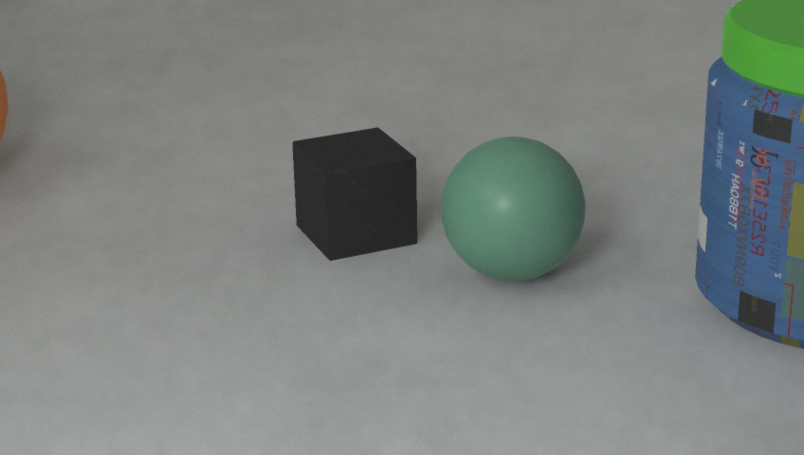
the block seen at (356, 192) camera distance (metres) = 0.538
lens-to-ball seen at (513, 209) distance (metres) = 0.497
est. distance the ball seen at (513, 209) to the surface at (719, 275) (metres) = 0.069
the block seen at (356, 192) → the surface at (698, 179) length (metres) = 0.152
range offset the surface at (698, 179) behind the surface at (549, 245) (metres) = 0.105
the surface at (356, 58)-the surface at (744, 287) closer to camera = surface at (744, 287)
